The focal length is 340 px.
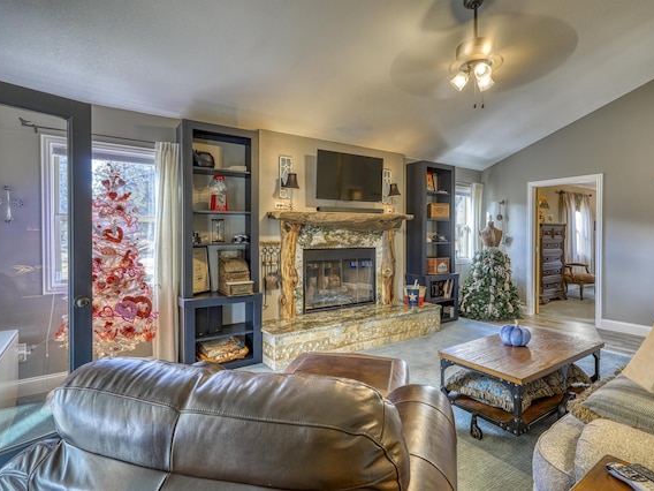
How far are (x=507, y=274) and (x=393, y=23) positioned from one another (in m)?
4.02

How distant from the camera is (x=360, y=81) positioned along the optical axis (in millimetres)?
3287

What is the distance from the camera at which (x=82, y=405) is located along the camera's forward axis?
2.79 ft

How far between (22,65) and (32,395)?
88.5 inches

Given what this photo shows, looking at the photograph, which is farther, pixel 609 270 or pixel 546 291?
pixel 546 291

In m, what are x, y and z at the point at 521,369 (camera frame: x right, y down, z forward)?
(1.20, 0.77, 2.06)

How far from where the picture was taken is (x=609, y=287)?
457cm

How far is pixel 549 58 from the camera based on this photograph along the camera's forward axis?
340 centimetres

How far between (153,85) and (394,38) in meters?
2.05

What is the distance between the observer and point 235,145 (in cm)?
360

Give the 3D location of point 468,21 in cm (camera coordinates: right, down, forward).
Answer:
(116, -184, 275)

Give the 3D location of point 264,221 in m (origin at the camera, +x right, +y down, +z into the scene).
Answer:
(-0.70, -0.27, 3.82)

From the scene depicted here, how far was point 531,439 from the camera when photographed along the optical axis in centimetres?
210

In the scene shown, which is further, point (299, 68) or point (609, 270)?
point (609, 270)

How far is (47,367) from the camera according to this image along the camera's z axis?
2460 millimetres

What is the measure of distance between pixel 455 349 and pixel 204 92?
301 cm

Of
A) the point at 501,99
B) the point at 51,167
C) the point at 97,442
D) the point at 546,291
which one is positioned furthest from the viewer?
the point at 546,291

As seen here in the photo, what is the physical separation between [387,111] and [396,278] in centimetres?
229

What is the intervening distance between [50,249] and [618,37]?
17.3ft

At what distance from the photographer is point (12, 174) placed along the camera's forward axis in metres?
2.39

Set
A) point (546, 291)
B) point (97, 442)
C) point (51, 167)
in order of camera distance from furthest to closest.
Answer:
1. point (546, 291)
2. point (51, 167)
3. point (97, 442)

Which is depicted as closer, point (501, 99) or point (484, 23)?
point (484, 23)

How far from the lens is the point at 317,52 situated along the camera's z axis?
2835mm
